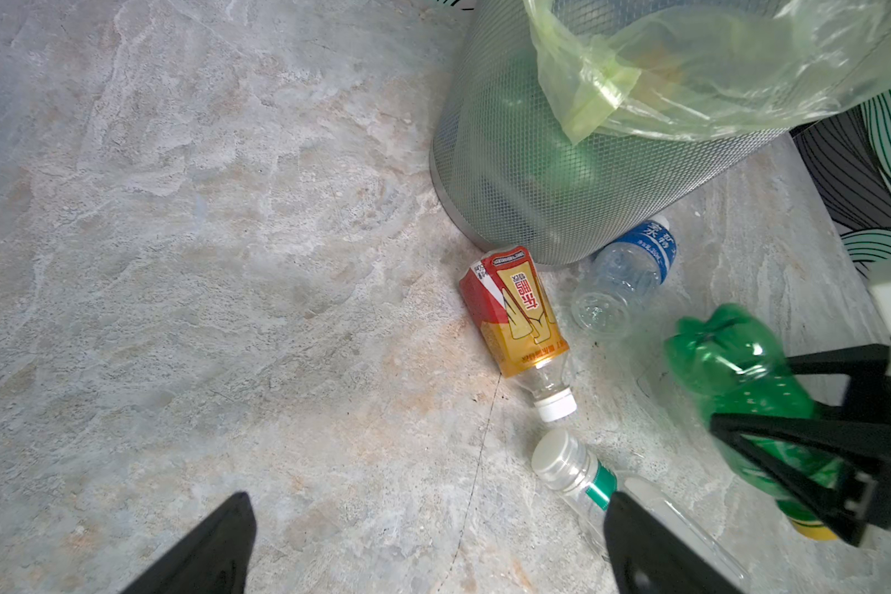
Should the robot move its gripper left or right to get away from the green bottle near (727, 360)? left
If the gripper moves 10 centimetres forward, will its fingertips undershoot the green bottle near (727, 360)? Yep
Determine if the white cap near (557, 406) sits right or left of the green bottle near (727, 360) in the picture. left
